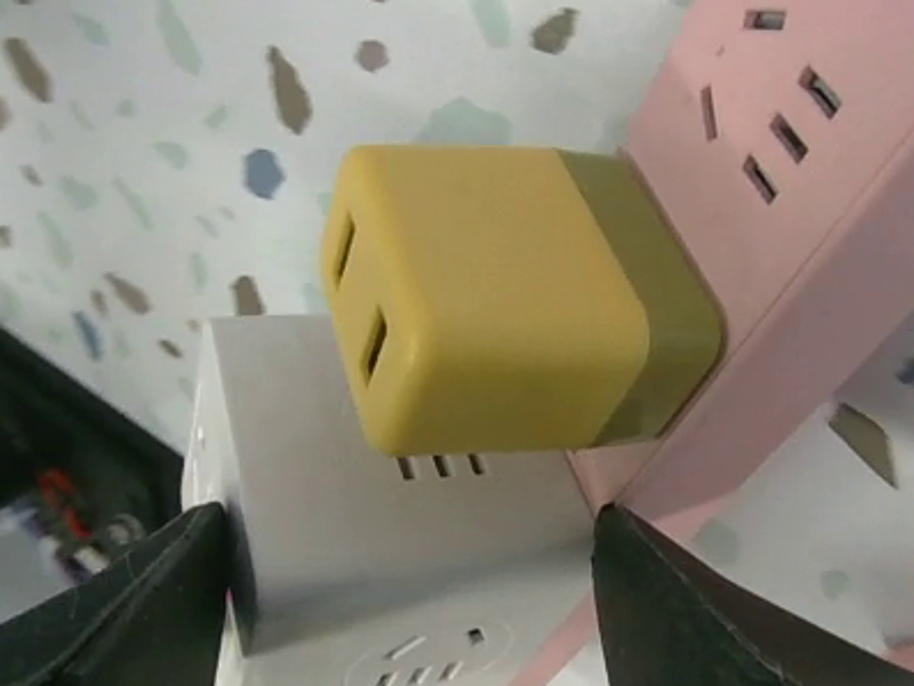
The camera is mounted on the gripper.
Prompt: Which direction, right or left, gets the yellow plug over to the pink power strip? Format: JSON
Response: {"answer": "right"}

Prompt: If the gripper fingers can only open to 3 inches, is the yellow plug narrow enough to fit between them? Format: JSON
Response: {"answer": true}

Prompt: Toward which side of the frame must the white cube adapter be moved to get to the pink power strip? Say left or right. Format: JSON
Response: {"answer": "right"}

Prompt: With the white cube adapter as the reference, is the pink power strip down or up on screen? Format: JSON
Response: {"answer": "up"}

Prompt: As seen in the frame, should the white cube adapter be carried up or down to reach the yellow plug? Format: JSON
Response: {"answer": "up"}

